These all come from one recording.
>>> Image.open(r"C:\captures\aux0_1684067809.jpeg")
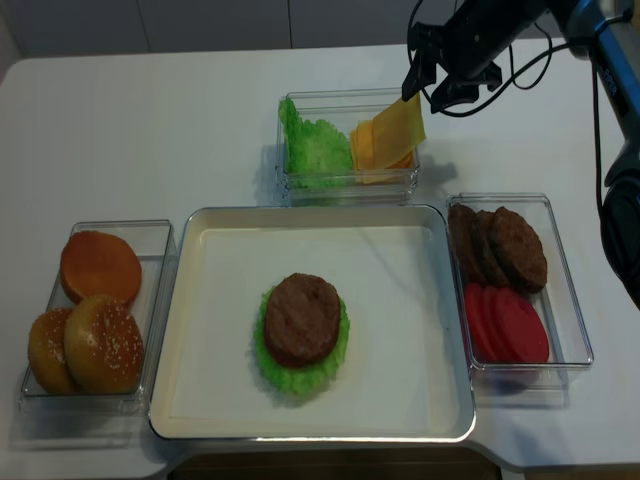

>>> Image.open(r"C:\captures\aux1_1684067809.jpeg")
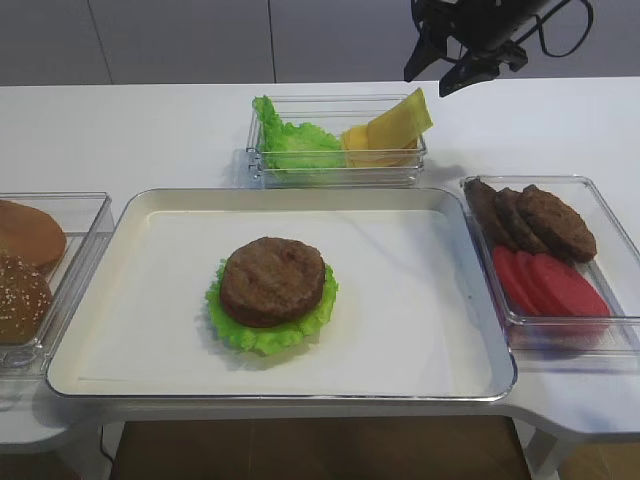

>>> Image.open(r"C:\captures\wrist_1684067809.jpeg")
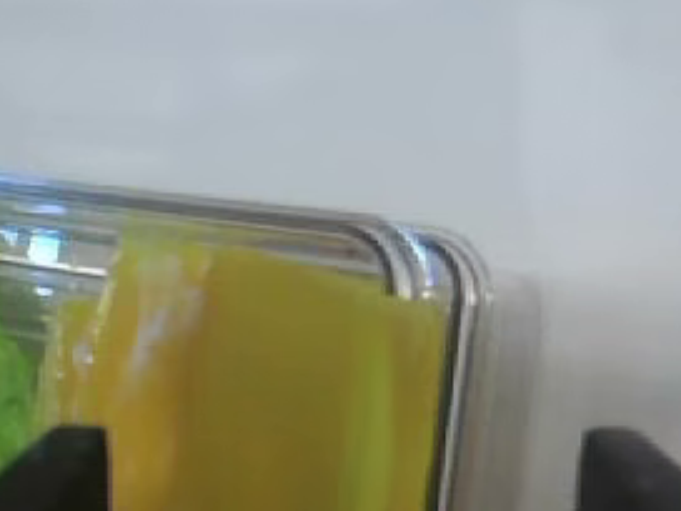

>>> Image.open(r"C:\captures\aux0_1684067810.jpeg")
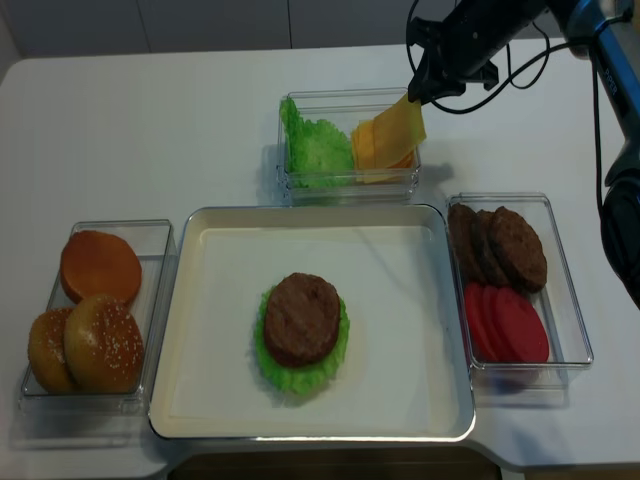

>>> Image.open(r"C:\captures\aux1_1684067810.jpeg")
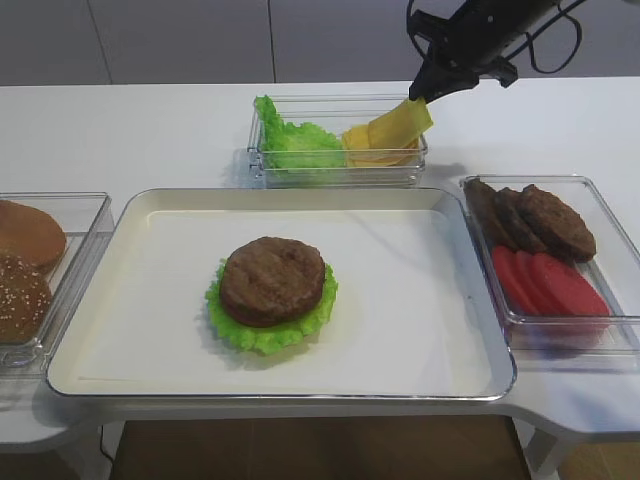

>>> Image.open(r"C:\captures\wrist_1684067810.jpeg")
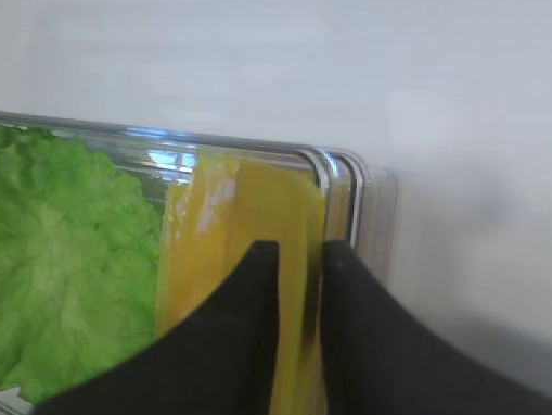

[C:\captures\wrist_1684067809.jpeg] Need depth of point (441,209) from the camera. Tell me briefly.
Maybe 232 mm.
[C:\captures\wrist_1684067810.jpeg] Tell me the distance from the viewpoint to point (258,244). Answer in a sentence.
It's about 116 mm away.
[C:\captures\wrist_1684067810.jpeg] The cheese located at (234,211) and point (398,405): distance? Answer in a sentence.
That's roughly 127 mm.
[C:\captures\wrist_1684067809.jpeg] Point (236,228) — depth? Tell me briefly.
Somewhere near 202 mm.
